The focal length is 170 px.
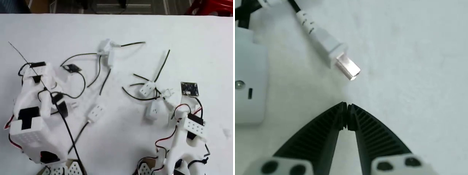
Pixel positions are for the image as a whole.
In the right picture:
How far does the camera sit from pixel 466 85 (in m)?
0.13

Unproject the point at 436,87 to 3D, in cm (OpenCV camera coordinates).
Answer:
(6.4, 0.0, 12.6)

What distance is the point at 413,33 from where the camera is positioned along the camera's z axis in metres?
0.12

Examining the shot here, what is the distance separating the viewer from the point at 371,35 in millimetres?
117

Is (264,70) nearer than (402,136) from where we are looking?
Yes

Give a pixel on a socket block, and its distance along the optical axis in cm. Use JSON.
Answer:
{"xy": [246, 87], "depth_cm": 10.0}

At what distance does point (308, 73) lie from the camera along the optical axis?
0.394 feet

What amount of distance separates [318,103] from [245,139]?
6.0 centimetres

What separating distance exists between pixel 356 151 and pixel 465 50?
11.1cm

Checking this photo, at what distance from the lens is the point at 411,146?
135 millimetres

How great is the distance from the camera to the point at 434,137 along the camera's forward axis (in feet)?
0.44

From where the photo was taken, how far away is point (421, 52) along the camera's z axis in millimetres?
121

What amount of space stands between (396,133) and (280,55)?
102 mm

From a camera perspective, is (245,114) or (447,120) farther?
(447,120)

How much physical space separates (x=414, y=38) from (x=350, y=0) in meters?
0.05

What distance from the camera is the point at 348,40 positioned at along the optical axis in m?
0.12

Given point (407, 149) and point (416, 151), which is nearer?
point (407, 149)

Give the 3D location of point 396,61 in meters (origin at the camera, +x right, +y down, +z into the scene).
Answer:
(0.032, -0.018, 0.121)
